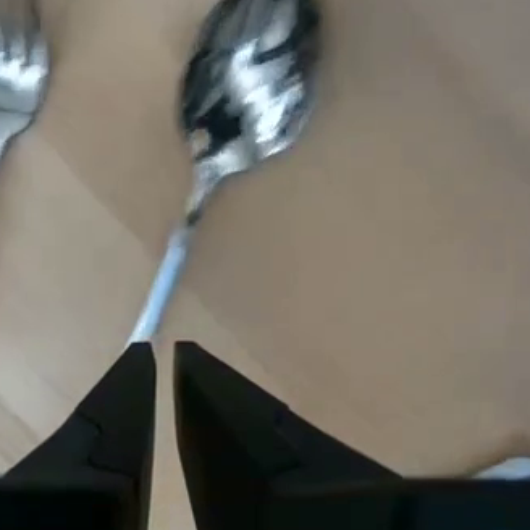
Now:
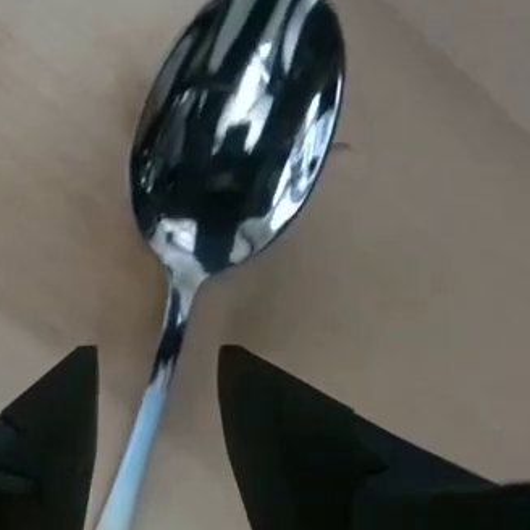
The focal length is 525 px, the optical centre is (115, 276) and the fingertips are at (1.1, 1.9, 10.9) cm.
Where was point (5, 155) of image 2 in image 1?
[101, 73]
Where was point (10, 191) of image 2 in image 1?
[102, 98]
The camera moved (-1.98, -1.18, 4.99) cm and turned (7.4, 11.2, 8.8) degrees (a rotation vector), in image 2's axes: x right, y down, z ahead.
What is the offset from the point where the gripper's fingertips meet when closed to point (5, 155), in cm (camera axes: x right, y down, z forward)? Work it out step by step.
Same point in image 1: (101, 73)
Lens distortion: small
Without the rotation = (101, 73) rotated by (-7.4, -11.2, -8.8) degrees = (-26, 155)
Disparity in x = -26 - 5 = -31 px
Pixels from centre = -26 - 115 = -141 px
Depth = (focal length * move right - pixels from centre * move ahead) / disparity = (525 * (-1.98) - (-141) * 4.99) / (-31) = (-1039.5 - (-703.59)) / (-31) = -335.91 / (-31) = 10.8 cm
Right of the camera = (x - centre x) * depth / focal length = (5 - 115) * 10.8 / 525 = -2.3 cm
Down from the camera = (y - centre y) * depth / focal length = (155 - 276) * 10.8 / 525 = -2.5 cm
From the fingertips = (right, down, depth) - fingertips = (-2.3, -2.5, 10.8) - (1.1, 1.9, 10.9) = (-3.4, -4.4, -0.1) cm
Between the fingers? no
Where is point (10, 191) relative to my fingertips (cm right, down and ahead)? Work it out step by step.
Same point in image 1: (102, 98)
Lens distortion: small
Without the rotation = (102, 98) rotated by (-7.4, -11.2, -8.8) degrees = (-22, 179)
Disparity in x = -22 - 10 = -32 px
Pixels from centre = -22 - 115 = -137 px
Depth = (focal length * move right - pixels from centre * move ahead) / disparity = (525 * (-1.98) - (-137) * 4.99) / (-32) = (-1039.5 - (-683.63)) / (-32) = -355.87 / (-32) = 11.1 cm
Right of the camera = (x - centre x) * depth / focal length = (10 - 115) * 11.1 / 525 = -2.2 cm
Down from the camera = (y - centre y) * depth / focal length = (191 - 276) * 11.1 / 525 = -1.8 cm
From the fingertips = (right, down, depth) - fingertips = (-2.2, -1.8, 11.1) - (1.1, 1.9, 10.9) = (-3.3, -3.7, 0.2) cm
Between the fingers? no
